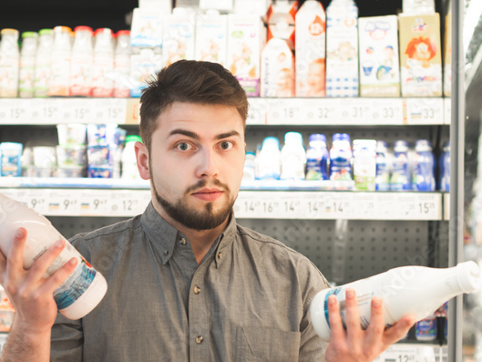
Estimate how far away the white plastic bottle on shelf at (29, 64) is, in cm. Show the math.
Edge pixels: (30, 31), (25, 97)
Actual size ≈ 26.1 cm
Size in pixels = √((30 - 25)² + (97 - 31)²) = 66 px
Focal length ≈ 670 px
Depth = focal length × actual size / size in pixels = 670 × 26.1 / 66 = 265.0 cm
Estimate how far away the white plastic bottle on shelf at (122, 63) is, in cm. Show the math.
Edge pixels: (122, 29), (121, 97)
Actual size ≈ 26.0 cm
Size in pixels = √((122 - 121)² + (97 - 29)²) = 68 px
Depth = focal length × actual size / size in pixels = 670 × 26.0 / 68 = 256.2 cm
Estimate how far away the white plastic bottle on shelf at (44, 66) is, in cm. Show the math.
Edge pixels: (46, 28), (41, 97)
Actual size ≈ 26.7 cm
Size in pixels = √((46 - 41)² + (97 - 28)²) = 69 px
Depth = focal length × actual size / size in pixels = 670 × 26.7 / 69 = 259.3 cm
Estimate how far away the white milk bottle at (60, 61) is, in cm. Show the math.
Edge pixels: (62, 26), (58, 96)
Actual size ≈ 26.9 cm
Size in pixels = √((62 - 58)² + (96 - 26)²) = 70 px
Depth = focal length × actual size / size in pixels = 670 × 26.9 / 70 = 257.5 cm
